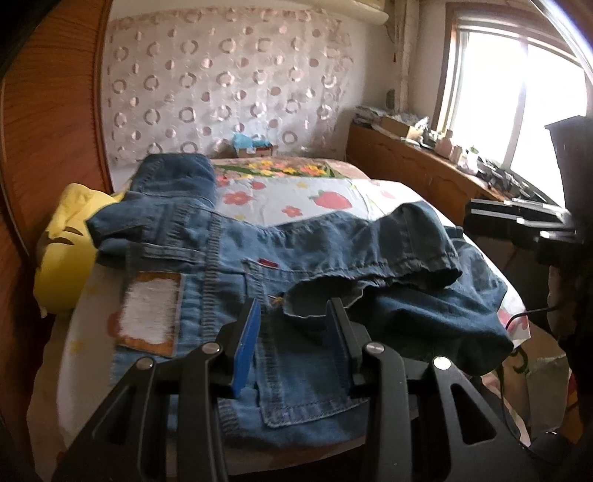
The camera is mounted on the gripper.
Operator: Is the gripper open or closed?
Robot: The gripper is open, with a gap between its two jaws.
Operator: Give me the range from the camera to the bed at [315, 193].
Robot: approximately 45.4cm
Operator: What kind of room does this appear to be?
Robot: It looks like a bedroom in a home, with a large window on the right.
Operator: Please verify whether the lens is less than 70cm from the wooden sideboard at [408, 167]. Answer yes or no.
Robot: no
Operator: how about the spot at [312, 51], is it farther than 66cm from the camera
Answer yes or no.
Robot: yes
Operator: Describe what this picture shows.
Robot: A two-jawed gripper reaches toward crumpled blue denim clothing on a patterned sheet, with a yellow plush-like object to the left, a long wooden cabinet under a bright window, and a curtain with ring shapes at the back.
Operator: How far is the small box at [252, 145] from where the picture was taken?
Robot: approximately 183.0cm
